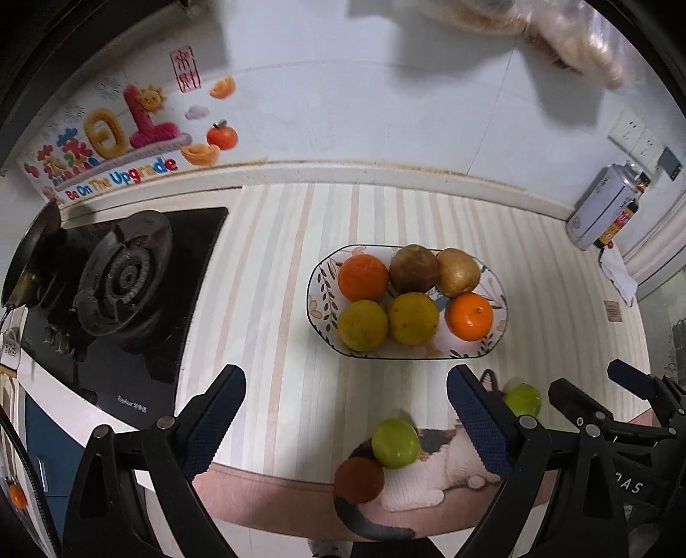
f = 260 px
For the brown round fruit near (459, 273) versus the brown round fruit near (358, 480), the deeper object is the brown round fruit near (459, 273).
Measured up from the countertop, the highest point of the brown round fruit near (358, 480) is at 0.048 m.
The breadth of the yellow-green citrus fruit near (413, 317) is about 0.057 m.
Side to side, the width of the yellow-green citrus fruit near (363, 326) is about 0.057 m.
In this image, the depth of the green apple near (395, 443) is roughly 0.233 m.
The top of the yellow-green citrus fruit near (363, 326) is 0.062 m above the countertop.
